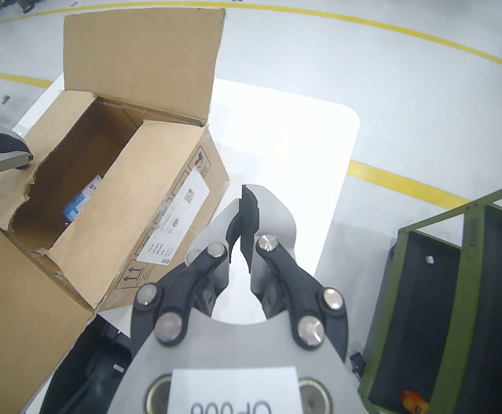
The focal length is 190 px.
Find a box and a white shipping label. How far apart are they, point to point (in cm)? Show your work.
Box: at (128, 121), depth ~ 31.0 cm
White shipping label: at (159, 250), depth ~ 24.5 cm
Gap in the image plane ~ 21.6 cm
Depth gap = 31.0 - 24.5 = 6.5 cm
Total distance = sqrt(gap in the image plane**2 + depth gap**2) = sqrt(21.6**2 + 6.5**2) = 22.6 cm
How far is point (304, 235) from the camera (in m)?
0.328
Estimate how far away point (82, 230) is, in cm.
22.8
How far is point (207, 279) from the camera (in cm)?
7.8
